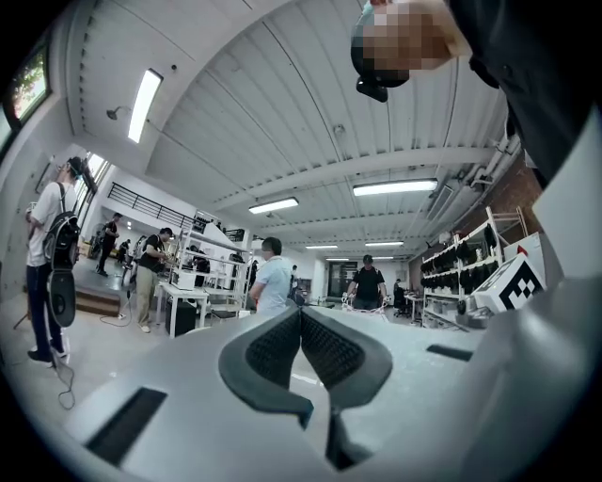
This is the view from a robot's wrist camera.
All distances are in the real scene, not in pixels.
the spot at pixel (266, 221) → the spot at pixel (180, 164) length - 295.3 cm
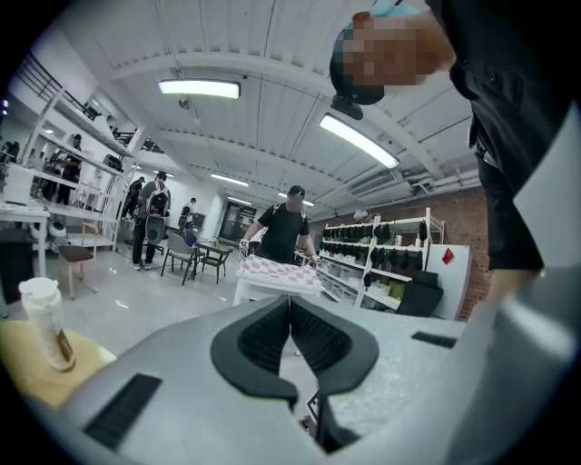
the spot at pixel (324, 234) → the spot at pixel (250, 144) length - 331.3 cm
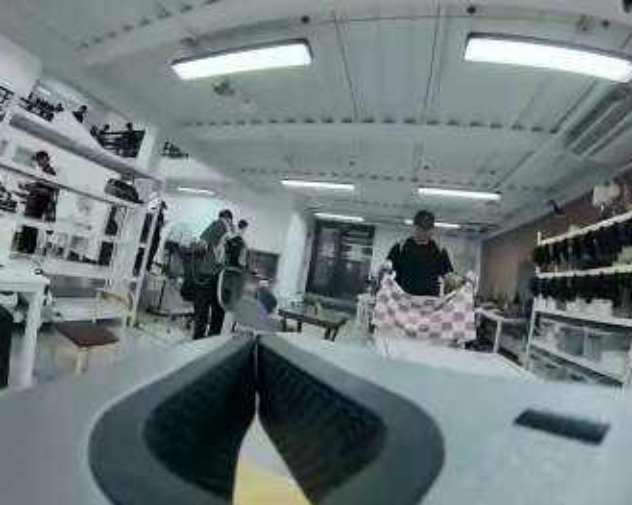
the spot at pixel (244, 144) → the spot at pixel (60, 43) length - 297.3 cm
